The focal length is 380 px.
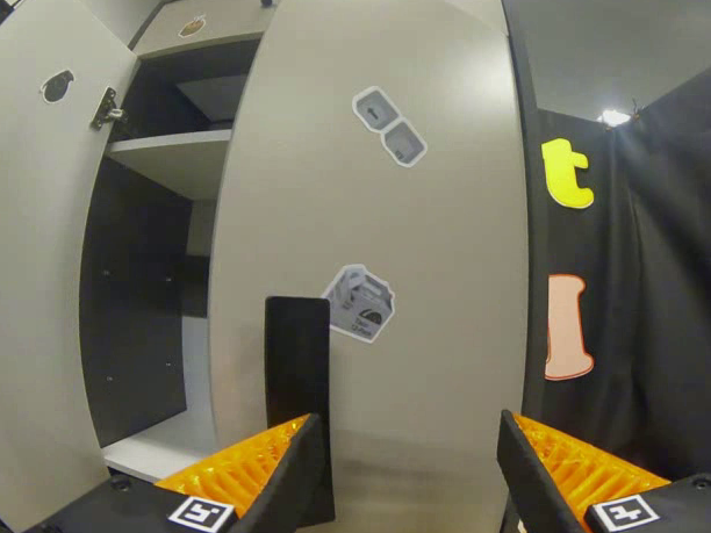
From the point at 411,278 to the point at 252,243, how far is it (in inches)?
4.93

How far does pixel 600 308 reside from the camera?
849mm

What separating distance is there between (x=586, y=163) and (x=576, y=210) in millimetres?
226

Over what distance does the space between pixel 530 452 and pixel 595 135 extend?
1328mm

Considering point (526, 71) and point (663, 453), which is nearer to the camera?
point (526, 71)

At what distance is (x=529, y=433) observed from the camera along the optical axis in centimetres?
11.7

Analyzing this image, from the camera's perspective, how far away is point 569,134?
3.300 feet

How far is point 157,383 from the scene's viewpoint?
0.567m

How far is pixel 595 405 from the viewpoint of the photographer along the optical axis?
0.784 meters

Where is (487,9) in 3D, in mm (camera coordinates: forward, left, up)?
(352, -159, 390)

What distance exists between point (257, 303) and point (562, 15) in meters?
1.684

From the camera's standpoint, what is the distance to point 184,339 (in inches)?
24.90

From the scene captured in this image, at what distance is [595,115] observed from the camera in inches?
41.24

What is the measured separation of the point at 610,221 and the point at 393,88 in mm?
969

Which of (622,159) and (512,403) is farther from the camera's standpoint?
(622,159)

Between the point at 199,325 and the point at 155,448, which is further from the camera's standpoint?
the point at 199,325

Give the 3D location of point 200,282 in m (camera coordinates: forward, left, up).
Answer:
(0.637, 0.288, -0.034)

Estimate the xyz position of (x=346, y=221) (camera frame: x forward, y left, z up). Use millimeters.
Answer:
(277, 7, 39)

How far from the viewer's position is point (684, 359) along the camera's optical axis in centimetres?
62.5

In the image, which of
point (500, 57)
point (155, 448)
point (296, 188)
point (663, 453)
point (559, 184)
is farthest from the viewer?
point (559, 184)

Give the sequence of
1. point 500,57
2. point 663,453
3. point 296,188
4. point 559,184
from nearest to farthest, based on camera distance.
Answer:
point 296,188 < point 500,57 < point 663,453 < point 559,184

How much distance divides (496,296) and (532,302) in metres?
0.039

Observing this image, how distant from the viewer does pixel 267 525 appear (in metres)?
0.077
